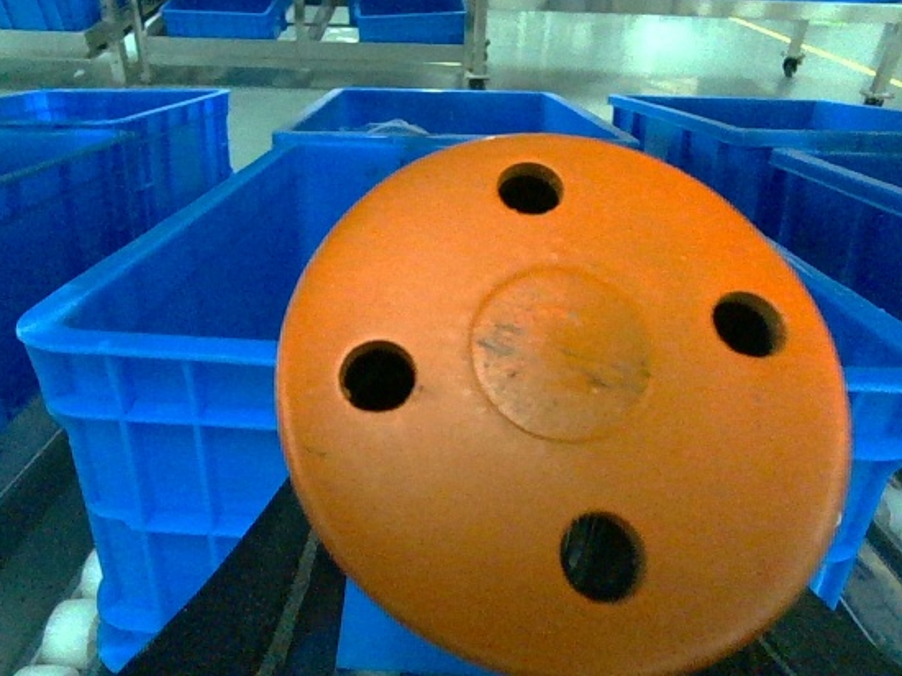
* **Euclidean distance the matte orange cap at x=563, y=389 to the central disc at x=558, y=338:** 0.6 cm.
* **required jaw opening for the central disc at x=558, y=338:** 2.0 cm.
